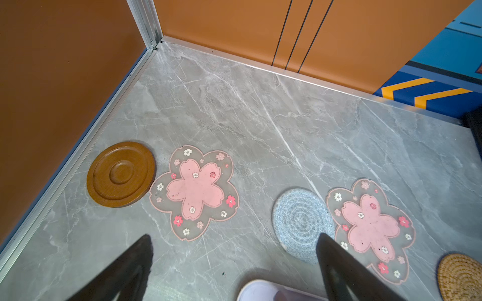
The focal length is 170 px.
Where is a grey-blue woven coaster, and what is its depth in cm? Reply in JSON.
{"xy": [302, 216], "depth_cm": 28.9}
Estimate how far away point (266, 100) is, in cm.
38.9
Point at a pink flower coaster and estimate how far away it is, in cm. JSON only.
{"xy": [193, 192], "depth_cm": 29.7}
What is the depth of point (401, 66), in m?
0.376
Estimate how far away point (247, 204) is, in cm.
29.7
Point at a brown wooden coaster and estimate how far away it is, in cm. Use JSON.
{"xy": [121, 173], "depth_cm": 29.9}
